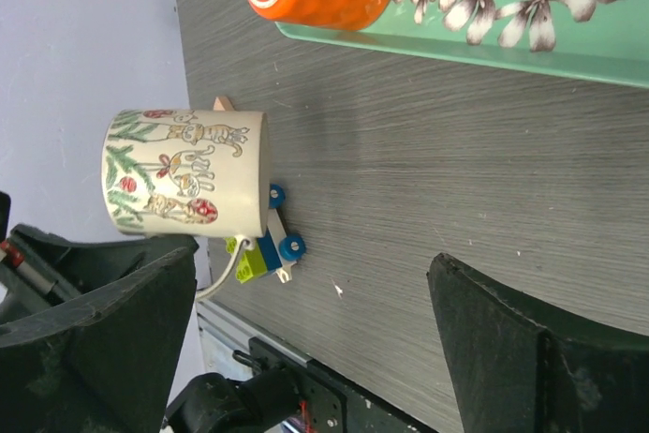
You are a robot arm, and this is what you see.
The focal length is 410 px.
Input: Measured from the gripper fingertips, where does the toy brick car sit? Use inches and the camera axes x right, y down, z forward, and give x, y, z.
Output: (-1.9, 1.2, 11.5)
